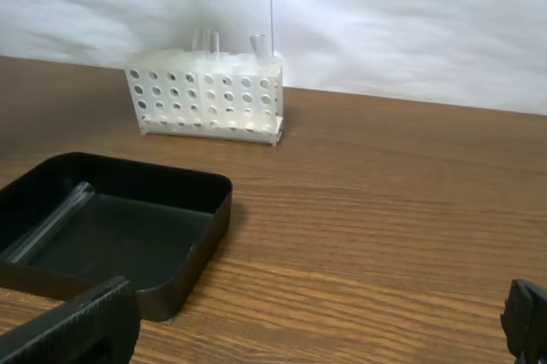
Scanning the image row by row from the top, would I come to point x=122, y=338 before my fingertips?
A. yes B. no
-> B.
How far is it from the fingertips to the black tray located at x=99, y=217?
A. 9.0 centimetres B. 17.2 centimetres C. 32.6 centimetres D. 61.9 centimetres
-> C.
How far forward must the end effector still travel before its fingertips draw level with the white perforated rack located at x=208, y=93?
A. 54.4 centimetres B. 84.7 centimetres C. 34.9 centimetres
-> C.
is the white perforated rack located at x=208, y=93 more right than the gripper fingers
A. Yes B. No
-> B.
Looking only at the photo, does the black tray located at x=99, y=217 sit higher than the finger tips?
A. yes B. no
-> A.
